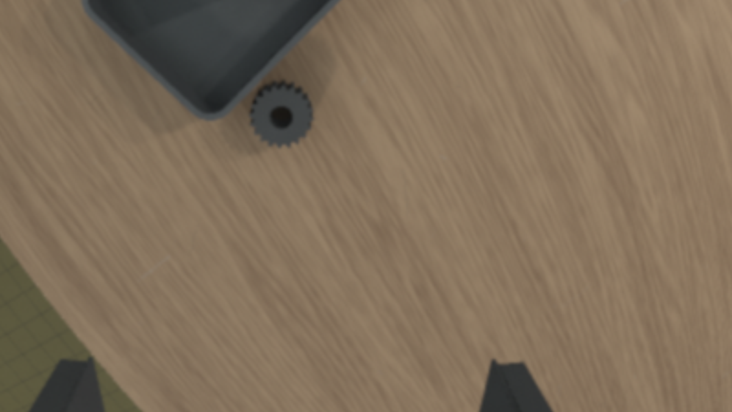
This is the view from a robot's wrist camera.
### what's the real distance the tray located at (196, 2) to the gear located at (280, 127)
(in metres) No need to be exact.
About 0.07 m, straight-line.

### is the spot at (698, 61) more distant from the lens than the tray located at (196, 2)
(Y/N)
Y

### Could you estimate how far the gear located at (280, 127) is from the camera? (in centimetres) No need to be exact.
It's about 27 cm away.

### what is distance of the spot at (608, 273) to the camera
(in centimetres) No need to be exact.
I'd say 34 cm.

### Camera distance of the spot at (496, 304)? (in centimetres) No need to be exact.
The spot at (496, 304) sits about 34 cm away.

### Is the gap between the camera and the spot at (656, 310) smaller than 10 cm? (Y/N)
N

